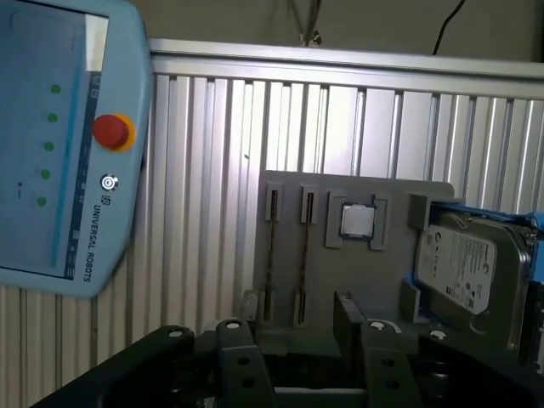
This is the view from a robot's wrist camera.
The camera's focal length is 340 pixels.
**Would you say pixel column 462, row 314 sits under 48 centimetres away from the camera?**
yes

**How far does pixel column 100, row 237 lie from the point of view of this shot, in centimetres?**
roughly 33.1 centimetres

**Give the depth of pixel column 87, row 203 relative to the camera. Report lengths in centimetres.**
roughly 32.7 centimetres

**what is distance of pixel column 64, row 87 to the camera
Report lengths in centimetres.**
roughly 32.0 centimetres

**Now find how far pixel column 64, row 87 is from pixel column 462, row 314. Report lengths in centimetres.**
roughly 41.1 centimetres

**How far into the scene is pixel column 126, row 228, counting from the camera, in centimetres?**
roughly 33.3 centimetres

